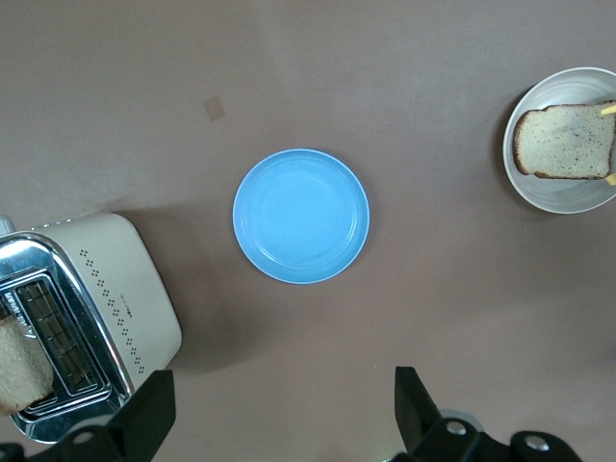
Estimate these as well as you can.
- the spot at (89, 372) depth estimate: 430 millimeters
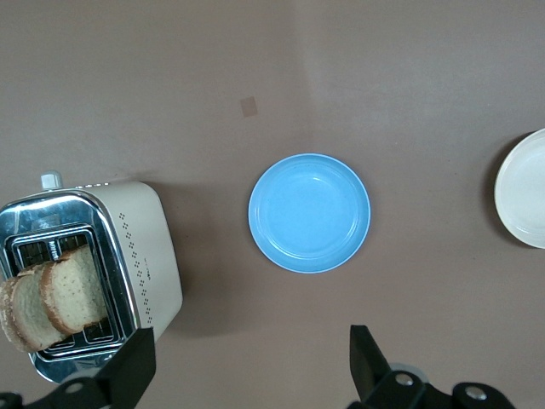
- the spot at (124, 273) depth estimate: 407 millimeters
